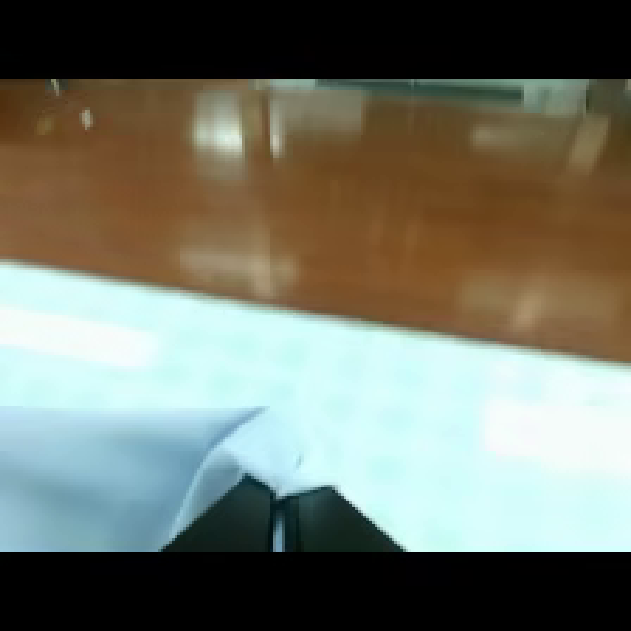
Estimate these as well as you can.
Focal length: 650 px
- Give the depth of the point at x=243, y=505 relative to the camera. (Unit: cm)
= 15.6
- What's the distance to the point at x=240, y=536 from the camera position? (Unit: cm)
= 13.8
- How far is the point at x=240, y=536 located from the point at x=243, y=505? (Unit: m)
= 0.018
